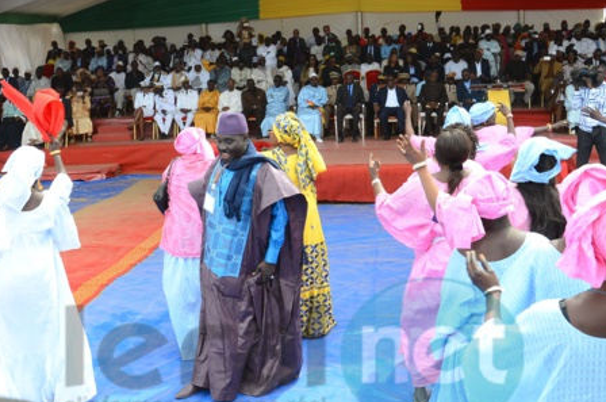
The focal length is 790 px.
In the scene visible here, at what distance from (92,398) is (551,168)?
2.90 meters

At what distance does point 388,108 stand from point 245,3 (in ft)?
19.5

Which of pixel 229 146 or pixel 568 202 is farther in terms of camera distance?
pixel 229 146

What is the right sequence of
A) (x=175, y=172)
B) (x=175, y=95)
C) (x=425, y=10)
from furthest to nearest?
(x=425, y=10), (x=175, y=95), (x=175, y=172)

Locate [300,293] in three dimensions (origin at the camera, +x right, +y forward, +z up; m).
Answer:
(-0.01, 5.16, -0.60)

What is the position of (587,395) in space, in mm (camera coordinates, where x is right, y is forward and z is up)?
(726, 2019, -497)

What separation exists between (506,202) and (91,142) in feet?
42.0

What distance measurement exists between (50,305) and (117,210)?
5690 millimetres

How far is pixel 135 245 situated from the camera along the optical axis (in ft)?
26.9

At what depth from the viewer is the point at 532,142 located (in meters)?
3.73

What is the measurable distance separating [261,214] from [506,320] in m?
2.00

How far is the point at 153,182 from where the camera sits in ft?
41.1

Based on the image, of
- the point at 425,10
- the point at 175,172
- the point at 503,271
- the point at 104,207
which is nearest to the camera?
the point at 503,271

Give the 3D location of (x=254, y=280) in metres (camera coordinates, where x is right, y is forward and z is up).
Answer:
(-0.28, 4.56, -0.46)

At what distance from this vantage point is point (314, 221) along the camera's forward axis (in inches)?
218

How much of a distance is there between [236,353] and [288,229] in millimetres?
784

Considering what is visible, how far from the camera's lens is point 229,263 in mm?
4549

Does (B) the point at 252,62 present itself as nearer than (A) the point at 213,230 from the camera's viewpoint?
No

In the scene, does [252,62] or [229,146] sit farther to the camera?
[252,62]

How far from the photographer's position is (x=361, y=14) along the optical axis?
709 inches

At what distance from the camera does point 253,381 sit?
4689 mm

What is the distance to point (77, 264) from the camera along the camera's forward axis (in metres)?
7.52

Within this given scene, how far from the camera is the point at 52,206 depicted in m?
4.48
